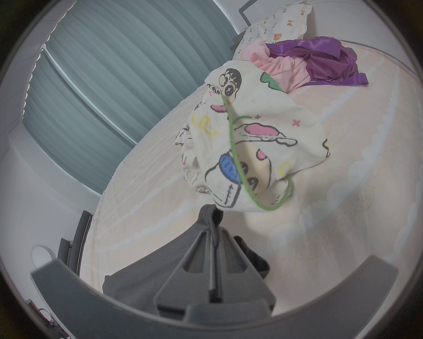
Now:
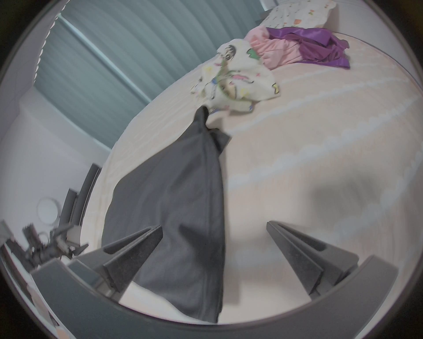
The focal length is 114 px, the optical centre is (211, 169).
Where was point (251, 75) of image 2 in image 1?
[282, 123]
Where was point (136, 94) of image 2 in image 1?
[121, 137]
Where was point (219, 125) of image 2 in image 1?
[237, 227]
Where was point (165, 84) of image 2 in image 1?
[150, 125]
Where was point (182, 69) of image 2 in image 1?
[165, 108]
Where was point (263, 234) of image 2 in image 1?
out of view
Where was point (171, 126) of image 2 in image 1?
[155, 199]
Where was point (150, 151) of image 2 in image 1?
[134, 235]
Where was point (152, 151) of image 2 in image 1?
[136, 236]
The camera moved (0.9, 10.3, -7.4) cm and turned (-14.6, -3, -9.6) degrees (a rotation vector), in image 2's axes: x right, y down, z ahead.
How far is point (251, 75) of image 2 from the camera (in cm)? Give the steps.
Match in image 1: (282, 123)
Lens distortion: too large to triangulate
Depth by eye ≈ 14.4 cm
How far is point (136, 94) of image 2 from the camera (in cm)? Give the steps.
Match in image 1: (121, 137)
Lens distortion: too large to triangulate
Depth by eye ≈ 119.6 cm
